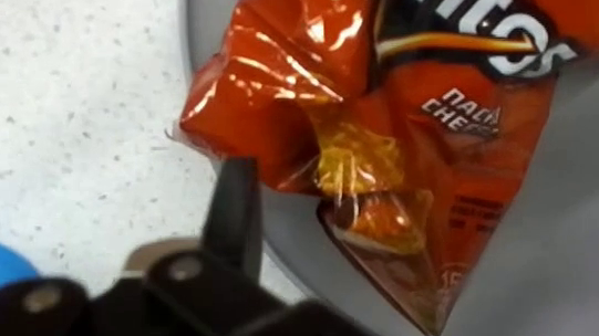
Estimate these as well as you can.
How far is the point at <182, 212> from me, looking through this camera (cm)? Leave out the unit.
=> 30.2
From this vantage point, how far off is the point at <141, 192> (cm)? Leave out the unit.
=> 30.1
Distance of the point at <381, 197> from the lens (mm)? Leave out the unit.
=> 212
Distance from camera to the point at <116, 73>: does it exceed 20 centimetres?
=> yes
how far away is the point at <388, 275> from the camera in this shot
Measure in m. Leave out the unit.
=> 0.232
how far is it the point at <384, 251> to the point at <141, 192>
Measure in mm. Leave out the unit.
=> 114
